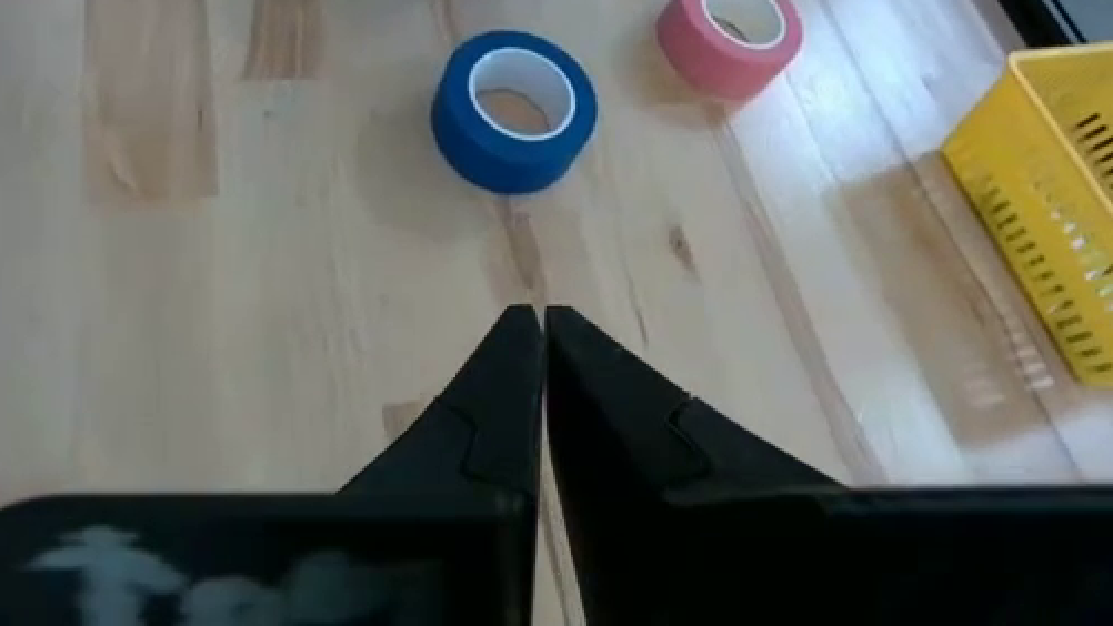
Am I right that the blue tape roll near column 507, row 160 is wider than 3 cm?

Yes

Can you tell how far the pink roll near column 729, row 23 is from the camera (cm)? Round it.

35 cm

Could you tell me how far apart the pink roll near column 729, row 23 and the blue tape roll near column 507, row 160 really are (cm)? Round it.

16 cm

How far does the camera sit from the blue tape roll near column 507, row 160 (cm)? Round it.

26 cm

